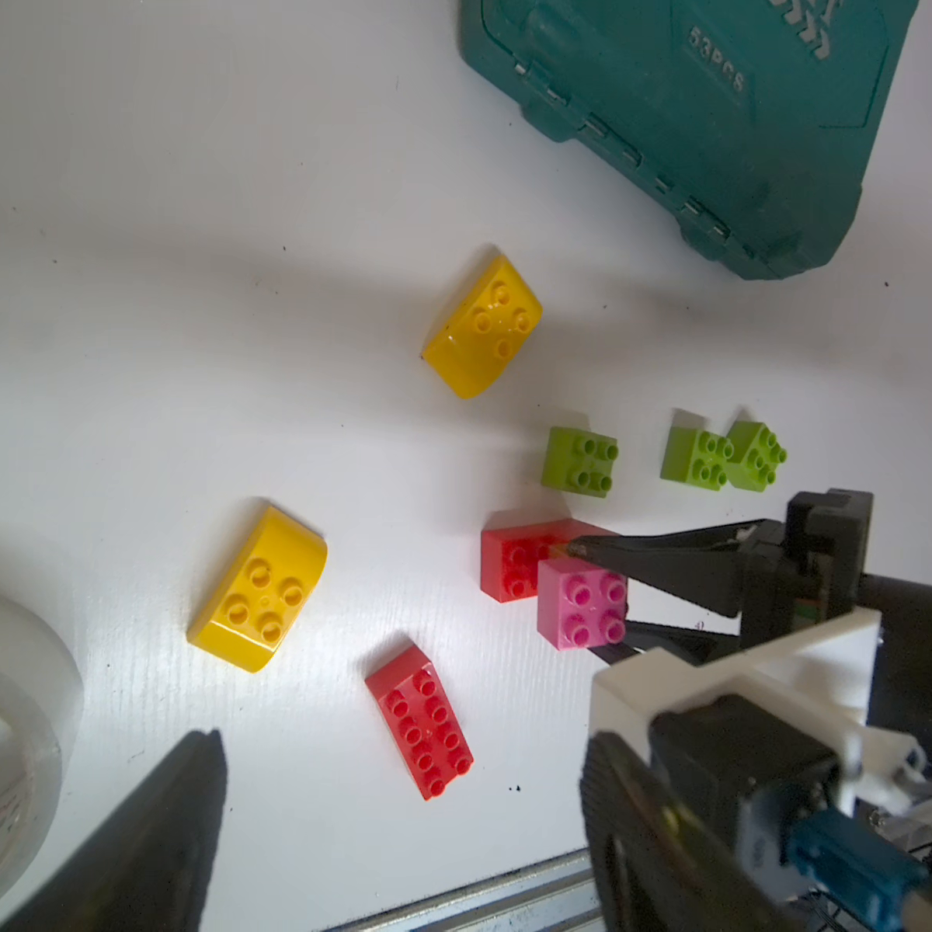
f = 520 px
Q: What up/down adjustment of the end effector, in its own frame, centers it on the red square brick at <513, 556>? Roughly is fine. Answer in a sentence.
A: Shift 0.07 meters down.
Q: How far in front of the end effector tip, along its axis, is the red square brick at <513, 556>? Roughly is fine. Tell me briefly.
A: Approximately 0.15 meters.
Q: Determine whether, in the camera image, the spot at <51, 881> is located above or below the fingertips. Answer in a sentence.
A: In the camera image, the spot at <51, 881> is below the fingertips.
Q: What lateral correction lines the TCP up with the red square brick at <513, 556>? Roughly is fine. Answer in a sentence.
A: It's 0.05 meters right.
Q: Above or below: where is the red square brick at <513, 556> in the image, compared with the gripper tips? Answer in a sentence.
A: The red square brick at <513, 556> appears above the gripper tips in the image.
